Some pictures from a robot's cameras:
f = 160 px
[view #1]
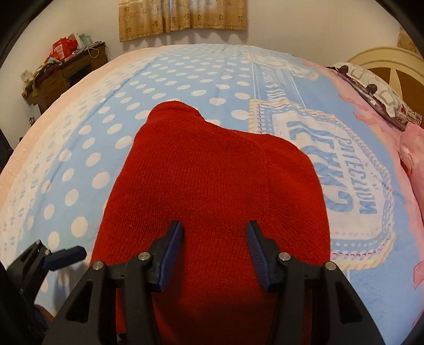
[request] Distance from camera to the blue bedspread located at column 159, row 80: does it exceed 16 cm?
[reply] Yes.
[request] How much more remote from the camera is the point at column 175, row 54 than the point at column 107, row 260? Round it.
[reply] 45 cm.
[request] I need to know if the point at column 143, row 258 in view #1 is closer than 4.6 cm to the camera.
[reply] No.
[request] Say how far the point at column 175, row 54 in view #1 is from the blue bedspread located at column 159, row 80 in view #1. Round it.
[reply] 33 cm.
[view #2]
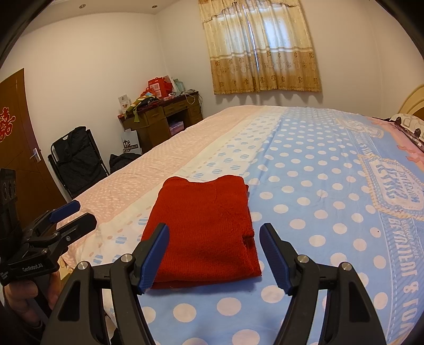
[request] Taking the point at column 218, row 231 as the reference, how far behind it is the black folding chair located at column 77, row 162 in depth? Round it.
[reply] 109 cm.
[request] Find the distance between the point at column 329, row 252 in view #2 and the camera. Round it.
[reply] 20 cm.
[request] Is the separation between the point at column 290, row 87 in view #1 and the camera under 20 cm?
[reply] No.
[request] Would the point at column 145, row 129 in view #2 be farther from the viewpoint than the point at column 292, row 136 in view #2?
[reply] Yes.
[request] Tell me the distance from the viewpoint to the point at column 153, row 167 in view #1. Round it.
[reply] 14 cm.
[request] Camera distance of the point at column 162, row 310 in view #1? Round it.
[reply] 8 cm.
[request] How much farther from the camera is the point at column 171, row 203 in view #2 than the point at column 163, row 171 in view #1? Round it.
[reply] 18 cm.
